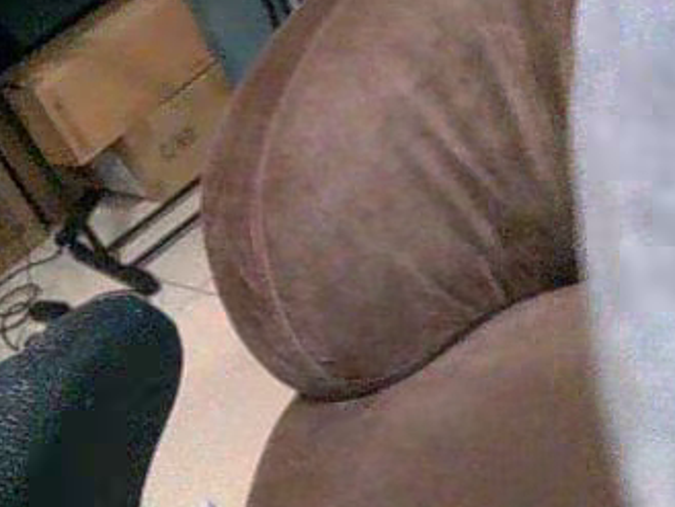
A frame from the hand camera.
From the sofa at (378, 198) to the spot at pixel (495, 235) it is 11.8 cm.
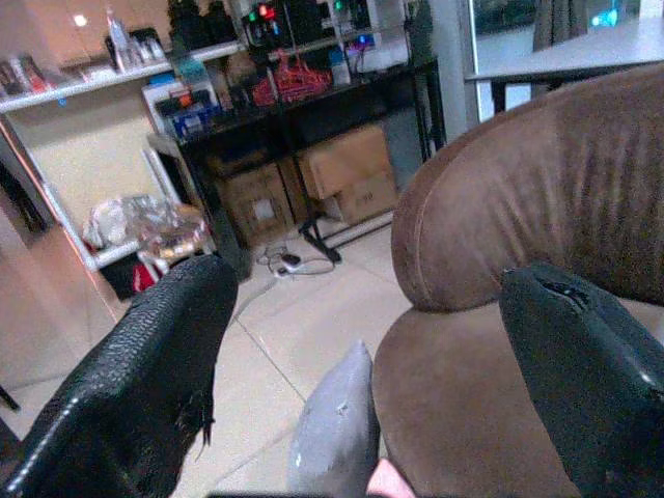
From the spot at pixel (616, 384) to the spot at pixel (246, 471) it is 120.1 cm.
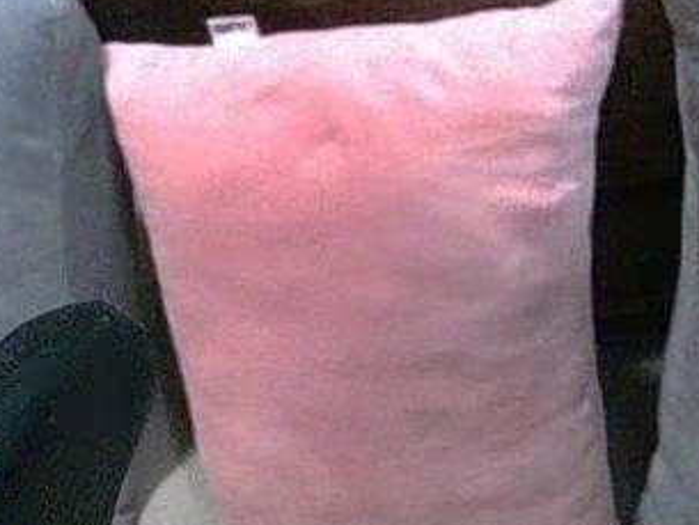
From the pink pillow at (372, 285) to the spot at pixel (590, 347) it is 13.9 cm.
